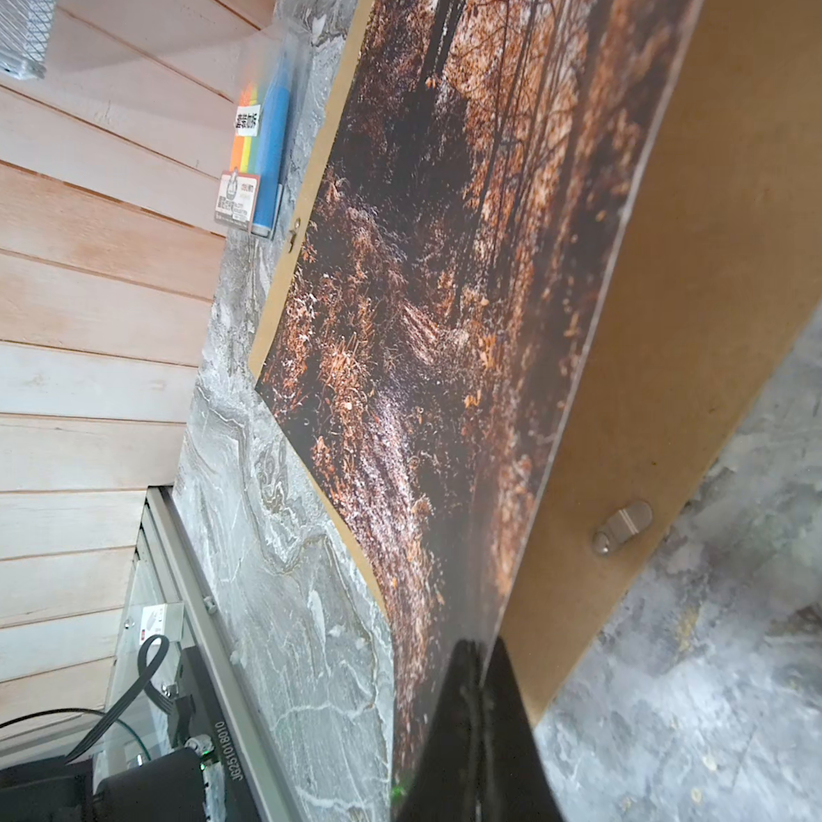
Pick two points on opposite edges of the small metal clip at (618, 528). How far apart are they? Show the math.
True size ≈ 2.2 cm
Opposite edges: (593, 548), (649, 506)
Size in pixels = √((649 - 593)² + (548 - 506)²) = 70 px
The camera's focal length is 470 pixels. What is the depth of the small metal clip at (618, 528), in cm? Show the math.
Depth = focal length · true size / size in pixels = 470 · 2.2 / 70 = 14.8 cm
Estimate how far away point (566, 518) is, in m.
0.152
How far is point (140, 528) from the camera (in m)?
0.534
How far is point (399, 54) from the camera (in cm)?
22.4
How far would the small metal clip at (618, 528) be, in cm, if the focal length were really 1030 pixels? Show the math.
Depth = focal length · true size / size in pixels = 1030 · 2.2 / 70 = 32.4 cm
